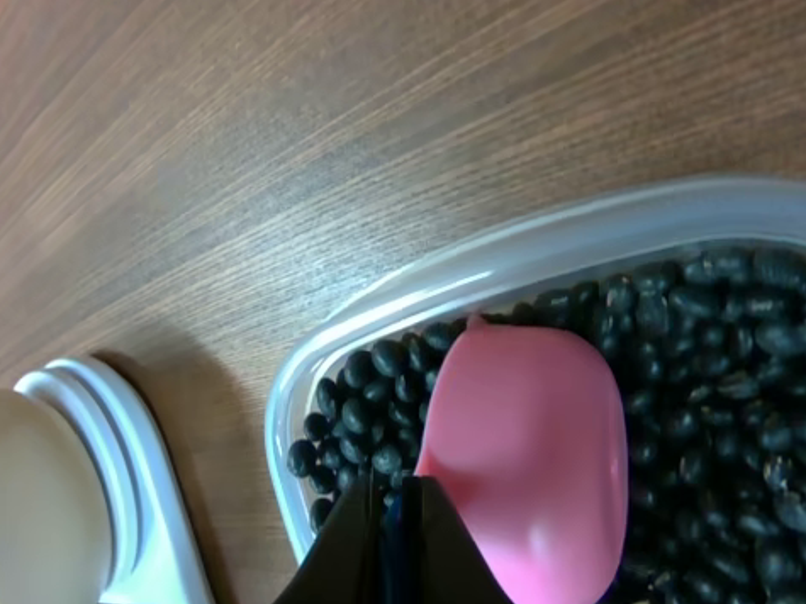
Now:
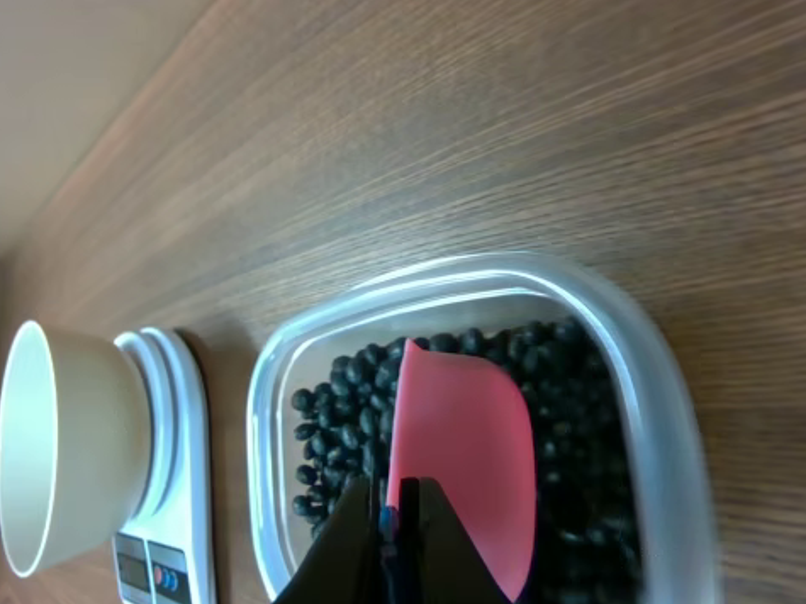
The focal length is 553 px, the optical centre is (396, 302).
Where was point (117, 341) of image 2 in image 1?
[20, 387]
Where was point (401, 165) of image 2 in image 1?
[368, 95]
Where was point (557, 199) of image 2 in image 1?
[610, 102]
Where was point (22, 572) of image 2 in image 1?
out of view
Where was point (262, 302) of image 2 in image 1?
[206, 301]
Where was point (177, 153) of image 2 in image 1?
[34, 134]
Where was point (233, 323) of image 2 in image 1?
[171, 332]
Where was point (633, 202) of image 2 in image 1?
[725, 88]
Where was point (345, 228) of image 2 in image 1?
[304, 189]
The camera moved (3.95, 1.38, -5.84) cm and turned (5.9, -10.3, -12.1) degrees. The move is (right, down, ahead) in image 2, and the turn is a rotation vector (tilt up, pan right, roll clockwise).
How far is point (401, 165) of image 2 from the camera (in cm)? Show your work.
Match in image 1: (368, 95)
Lens distortion: small
Corrected for the turn = (368, 95) rotated by (-5.9, 10.3, 12.1) degrees = (504, 164)
Parallax in x = 504 − 401 = 103 px
Pixels from centre = 504 − 396 = 108 px
Depth = (focal length × move right − pixels from centre × move ahead) / parallax = (553 × 3.95 − 108 × (-5.84)) / 103 = (2184.35 − (-630.72)) / 103 = 2815.07 / 103 = 27.3 cm
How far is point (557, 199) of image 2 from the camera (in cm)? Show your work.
Match in image 1: (610, 102)
Lens distortion: small
Corrected for the turn = (610, 102) rotated by (-5.9, 10.3, 12.1) degrees = (761, 211)
Parallax in x = 761 − 557 = 204 px
Pixels from centre = 761 − 396 = 365 px
Depth = (focal length × move right − pixels from centre × move ahead) / parallax = (553 × 3.95 − 365 × (-5.84)) / 204 = (2184.35 − (-2131.6)) / 204 = 4315.95 / 204 = 21.2 cm
